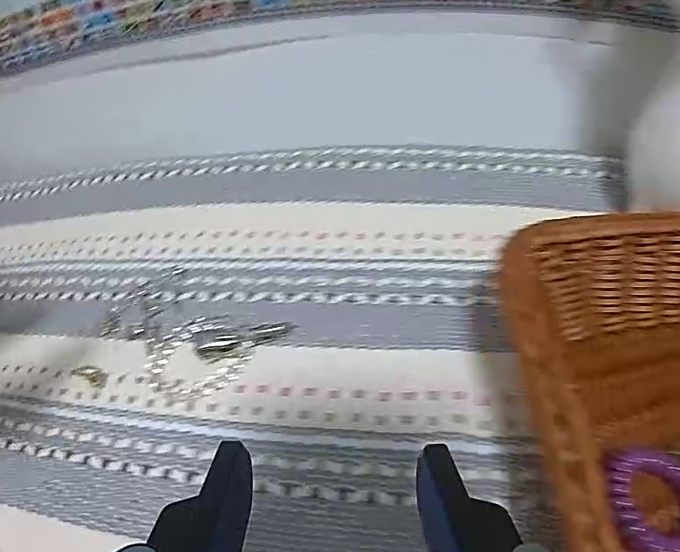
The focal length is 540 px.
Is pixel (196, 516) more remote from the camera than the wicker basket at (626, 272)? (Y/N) N.
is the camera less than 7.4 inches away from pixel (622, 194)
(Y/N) N.
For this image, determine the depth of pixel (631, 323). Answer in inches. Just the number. 10.3
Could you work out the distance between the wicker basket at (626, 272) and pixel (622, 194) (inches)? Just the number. 5.3
